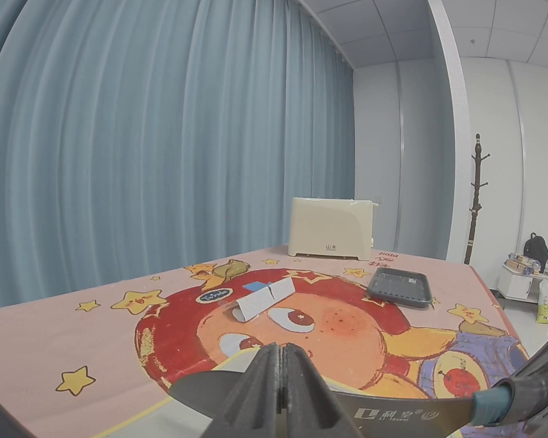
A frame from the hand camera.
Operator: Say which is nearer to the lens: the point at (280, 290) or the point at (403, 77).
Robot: the point at (280, 290)
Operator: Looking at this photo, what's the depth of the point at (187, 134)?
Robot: about 3.0ft
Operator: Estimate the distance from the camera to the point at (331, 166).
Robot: about 7.1ft
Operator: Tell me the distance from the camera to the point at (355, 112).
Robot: about 8.7ft
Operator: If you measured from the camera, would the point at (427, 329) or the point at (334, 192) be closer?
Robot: the point at (427, 329)
